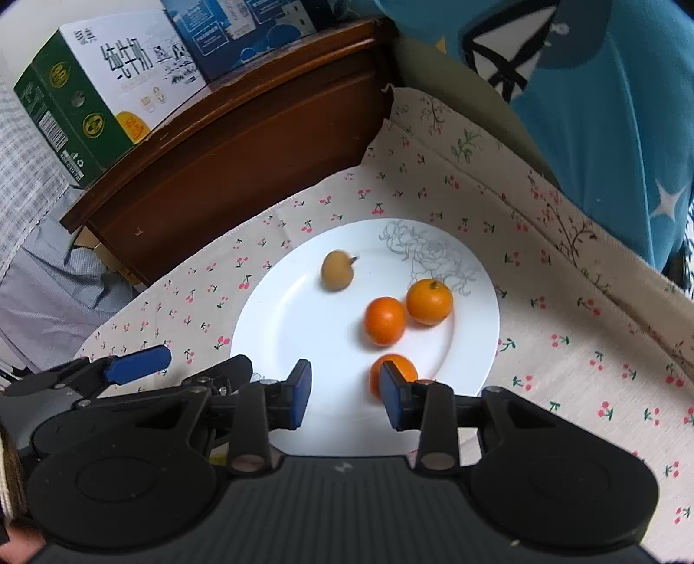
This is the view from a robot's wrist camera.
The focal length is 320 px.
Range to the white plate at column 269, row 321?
265 millimeters from the camera.
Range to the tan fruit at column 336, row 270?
251 millimeters from the camera.
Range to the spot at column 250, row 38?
399 millimeters from the camera.
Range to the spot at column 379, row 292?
249 millimeters from the camera.
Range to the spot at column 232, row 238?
376 millimeters from the camera.
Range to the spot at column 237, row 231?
382 millimeters from the camera.
